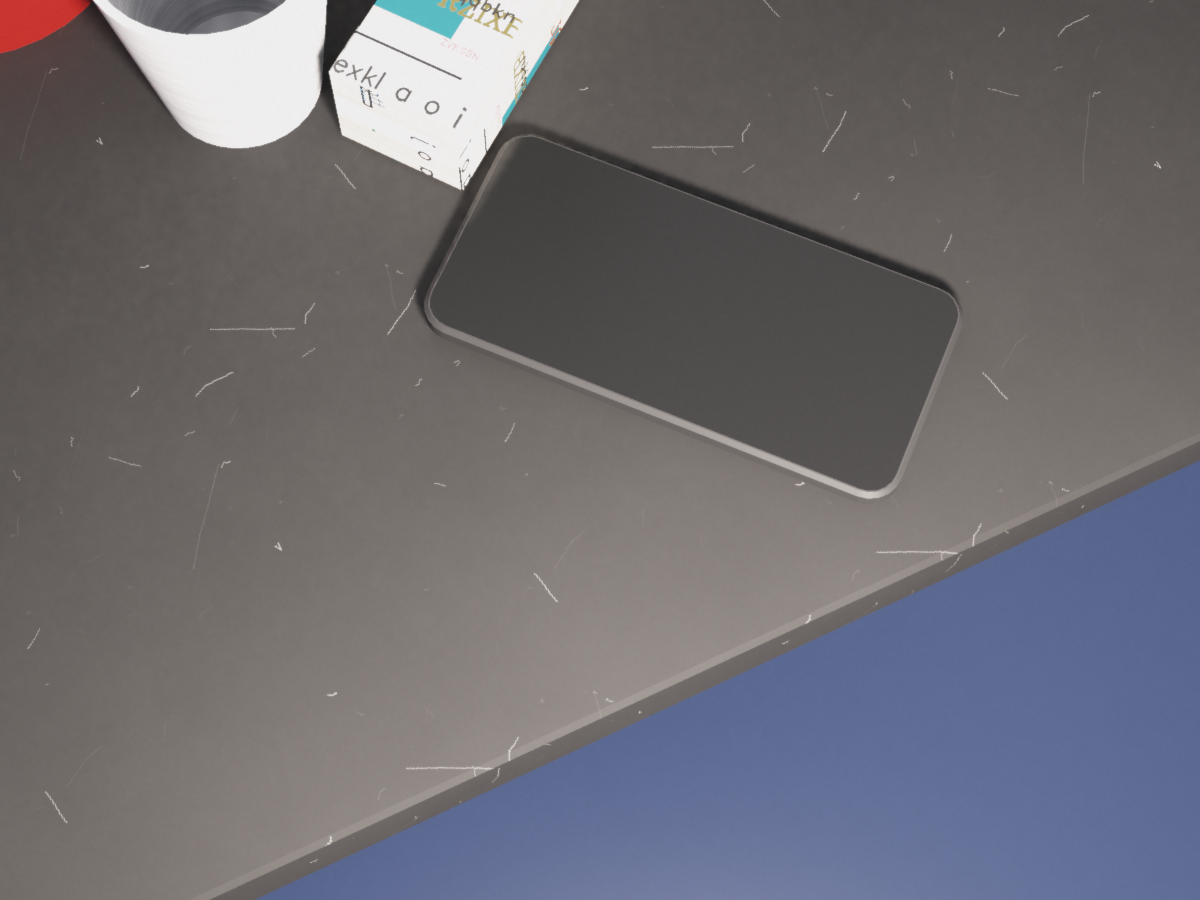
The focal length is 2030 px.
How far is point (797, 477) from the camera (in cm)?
62.6
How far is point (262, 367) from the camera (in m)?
0.641
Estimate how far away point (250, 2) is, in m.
0.681
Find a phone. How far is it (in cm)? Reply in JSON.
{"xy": [696, 317], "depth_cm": 64.0}
